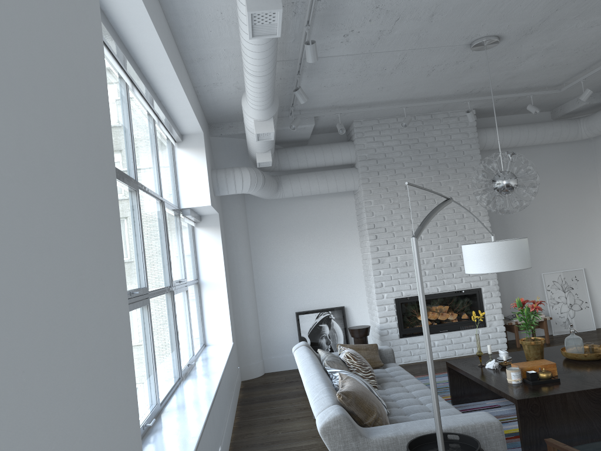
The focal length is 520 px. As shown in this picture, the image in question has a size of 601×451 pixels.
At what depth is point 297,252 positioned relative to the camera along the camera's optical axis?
728 cm

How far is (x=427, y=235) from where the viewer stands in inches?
268

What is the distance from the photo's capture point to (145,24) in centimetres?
297

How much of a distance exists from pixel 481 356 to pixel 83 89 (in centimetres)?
398

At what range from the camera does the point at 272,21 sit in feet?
8.31

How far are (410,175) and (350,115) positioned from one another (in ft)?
3.73

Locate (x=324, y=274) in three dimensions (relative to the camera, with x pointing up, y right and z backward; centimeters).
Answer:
(-69, 33, -728)

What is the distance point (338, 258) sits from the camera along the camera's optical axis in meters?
7.31

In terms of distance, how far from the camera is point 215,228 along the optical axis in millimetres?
6337

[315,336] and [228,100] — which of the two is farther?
[315,336]

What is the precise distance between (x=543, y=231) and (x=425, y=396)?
4.73 m

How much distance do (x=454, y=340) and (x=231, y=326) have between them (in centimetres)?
288

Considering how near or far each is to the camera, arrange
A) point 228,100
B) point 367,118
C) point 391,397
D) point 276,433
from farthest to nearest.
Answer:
1. point 367,118
2. point 228,100
3. point 276,433
4. point 391,397

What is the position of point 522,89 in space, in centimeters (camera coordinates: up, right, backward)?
(165, 270, -634)

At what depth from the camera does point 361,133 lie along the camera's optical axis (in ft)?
22.5

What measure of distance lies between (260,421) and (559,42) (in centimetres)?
456

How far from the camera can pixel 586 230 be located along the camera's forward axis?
24.9 feet

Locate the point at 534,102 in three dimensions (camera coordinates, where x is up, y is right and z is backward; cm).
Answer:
(167, 318, -705)

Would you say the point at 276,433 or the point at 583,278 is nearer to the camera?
the point at 276,433

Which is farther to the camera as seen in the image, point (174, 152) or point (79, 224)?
point (174, 152)

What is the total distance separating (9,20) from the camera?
1086mm

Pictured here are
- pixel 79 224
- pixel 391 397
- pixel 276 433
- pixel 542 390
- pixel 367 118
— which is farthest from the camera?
pixel 367 118

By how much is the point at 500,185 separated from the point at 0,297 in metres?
4.24
